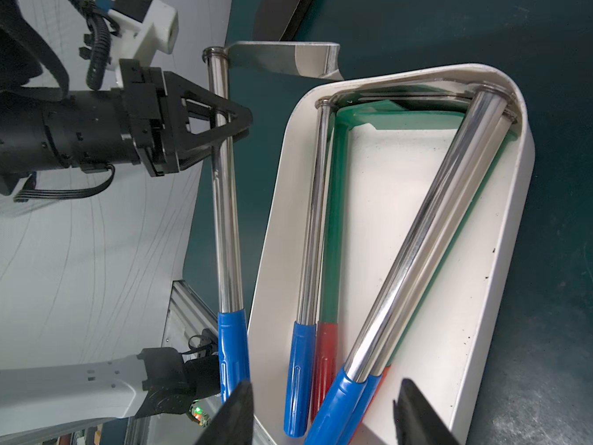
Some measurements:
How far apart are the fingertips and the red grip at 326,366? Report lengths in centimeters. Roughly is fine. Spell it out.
Twenty-six centimetres
